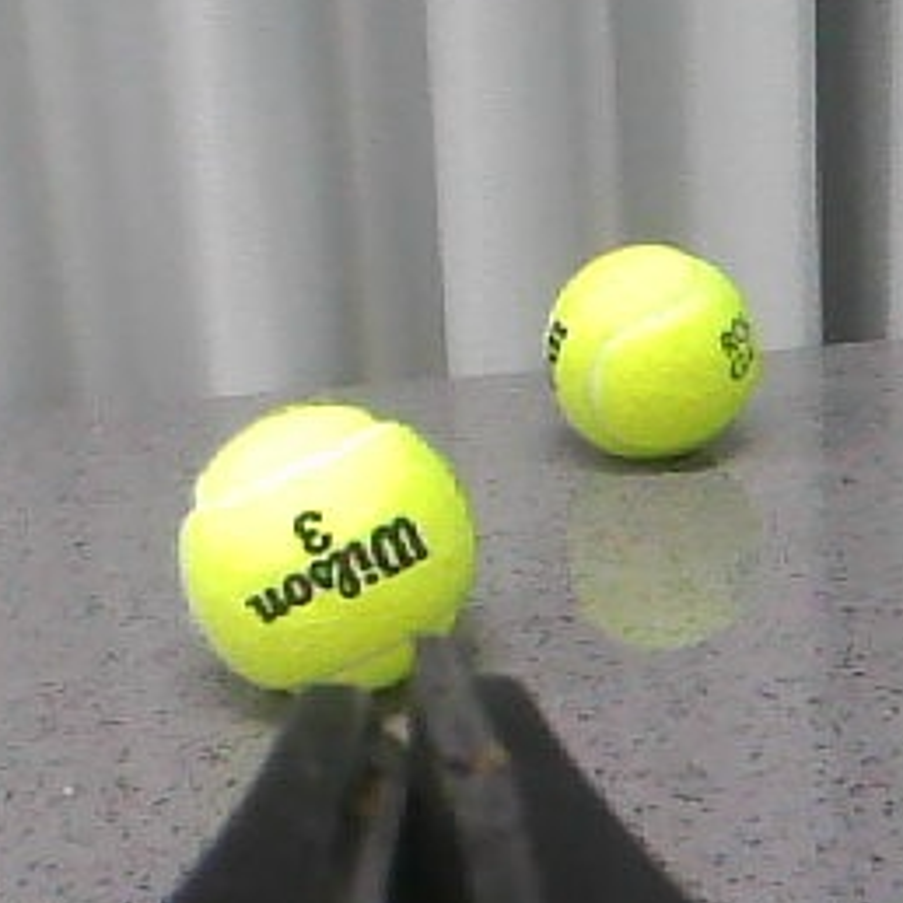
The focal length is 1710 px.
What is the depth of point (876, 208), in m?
0.68
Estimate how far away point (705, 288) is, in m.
0.54
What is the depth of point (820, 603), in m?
0.43
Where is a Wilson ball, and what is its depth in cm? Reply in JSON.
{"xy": [320, 551], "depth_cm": 37.2}
